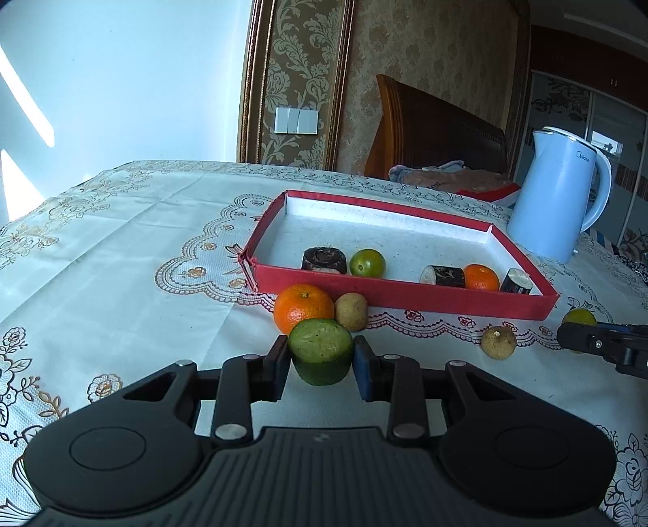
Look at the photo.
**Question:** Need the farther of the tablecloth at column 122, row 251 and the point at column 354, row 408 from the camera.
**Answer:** tablecloth at column 122, row 251

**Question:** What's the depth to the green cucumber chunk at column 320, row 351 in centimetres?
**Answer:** 13.5

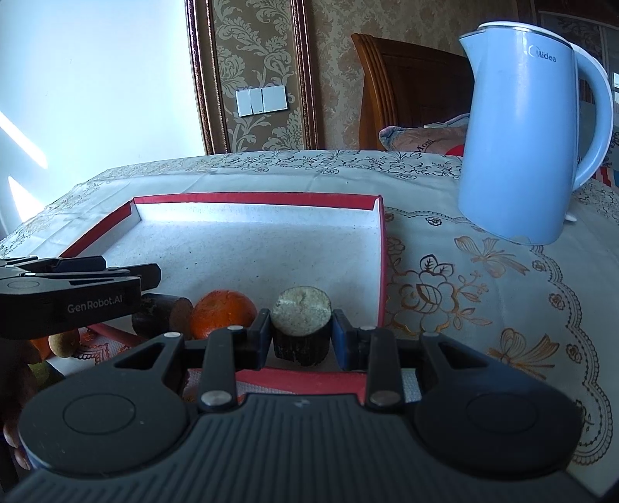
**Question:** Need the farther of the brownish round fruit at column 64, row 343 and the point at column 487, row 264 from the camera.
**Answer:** point at column 487, row 264

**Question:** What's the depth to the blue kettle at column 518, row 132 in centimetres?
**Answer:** 20.7

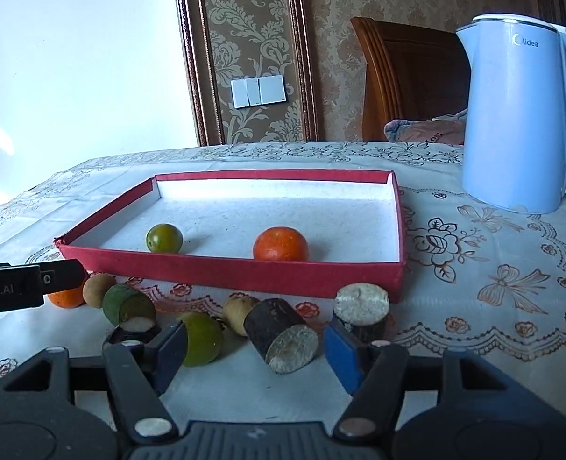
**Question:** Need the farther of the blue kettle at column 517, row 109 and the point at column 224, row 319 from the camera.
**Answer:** blue kettle at column 517, row 109

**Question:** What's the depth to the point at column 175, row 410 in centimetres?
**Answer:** 16.5

